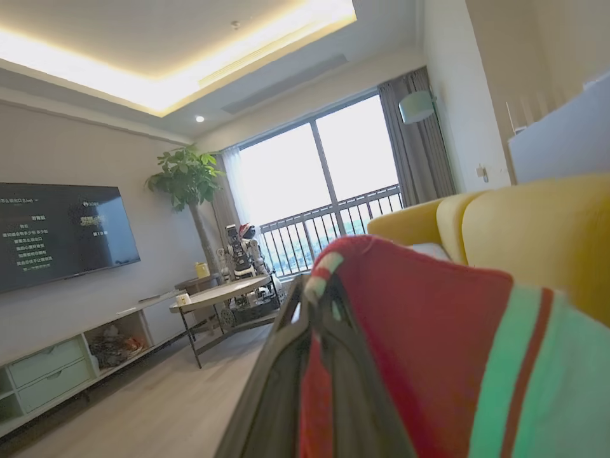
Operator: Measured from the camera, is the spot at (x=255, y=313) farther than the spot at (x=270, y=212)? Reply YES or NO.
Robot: NO
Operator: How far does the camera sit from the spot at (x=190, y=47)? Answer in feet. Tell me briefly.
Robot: Somewhere near 7.7ft.
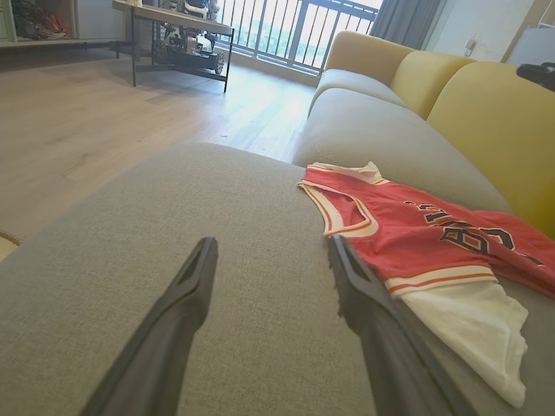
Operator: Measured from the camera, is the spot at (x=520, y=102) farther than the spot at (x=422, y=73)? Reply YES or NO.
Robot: NO
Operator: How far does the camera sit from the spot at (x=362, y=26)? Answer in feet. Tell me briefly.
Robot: Somewhere near 9.6ft.
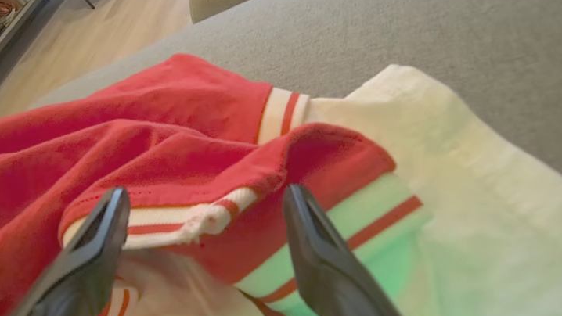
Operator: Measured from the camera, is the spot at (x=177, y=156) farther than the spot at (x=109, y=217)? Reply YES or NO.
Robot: YES
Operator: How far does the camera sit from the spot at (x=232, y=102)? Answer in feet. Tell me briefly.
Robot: Somewhere near 0.6ft.
